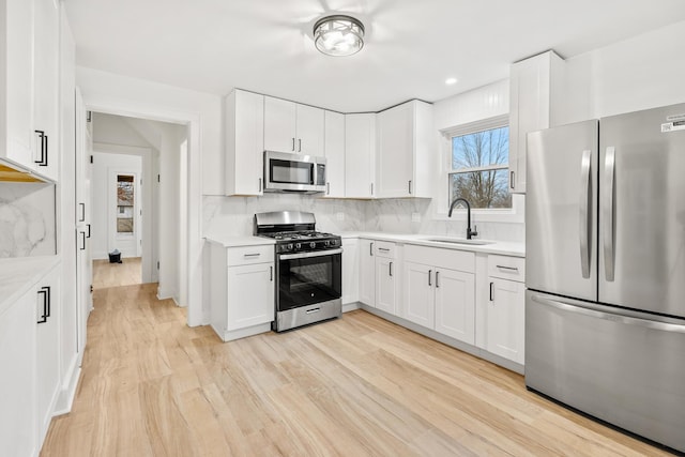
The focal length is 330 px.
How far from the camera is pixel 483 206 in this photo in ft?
11.1

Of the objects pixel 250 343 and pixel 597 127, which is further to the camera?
pixel 250 343

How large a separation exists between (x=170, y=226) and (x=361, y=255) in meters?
2.67

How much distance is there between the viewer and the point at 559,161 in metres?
2.02

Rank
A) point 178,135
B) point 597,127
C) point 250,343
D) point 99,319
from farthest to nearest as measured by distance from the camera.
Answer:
point 178,135, point 99,319, point 250,343, point 597,127

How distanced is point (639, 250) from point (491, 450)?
128 centimetres

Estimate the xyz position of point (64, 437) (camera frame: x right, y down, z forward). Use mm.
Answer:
(-1454, 1093, 1727)

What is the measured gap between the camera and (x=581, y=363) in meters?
1.94

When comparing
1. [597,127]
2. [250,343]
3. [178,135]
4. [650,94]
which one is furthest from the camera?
[178,135]

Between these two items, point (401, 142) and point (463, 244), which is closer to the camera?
point (463, 244)

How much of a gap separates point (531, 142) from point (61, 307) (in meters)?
3.03

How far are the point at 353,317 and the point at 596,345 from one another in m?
2.24

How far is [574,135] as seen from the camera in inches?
77.1

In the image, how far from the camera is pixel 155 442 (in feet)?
5.57

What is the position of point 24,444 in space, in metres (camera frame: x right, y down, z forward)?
(-1.16, 0.79, 1.20)

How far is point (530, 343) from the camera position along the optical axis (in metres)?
2.18

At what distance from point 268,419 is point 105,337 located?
2.11m

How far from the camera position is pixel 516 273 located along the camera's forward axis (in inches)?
93.4

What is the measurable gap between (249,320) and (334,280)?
965 mm

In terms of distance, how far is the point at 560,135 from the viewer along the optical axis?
2.02 meters

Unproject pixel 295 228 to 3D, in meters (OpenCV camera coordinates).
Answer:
(-0.55, 0.00, 3.91)

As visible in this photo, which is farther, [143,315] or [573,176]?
[143,315]

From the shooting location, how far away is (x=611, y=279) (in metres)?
1.82
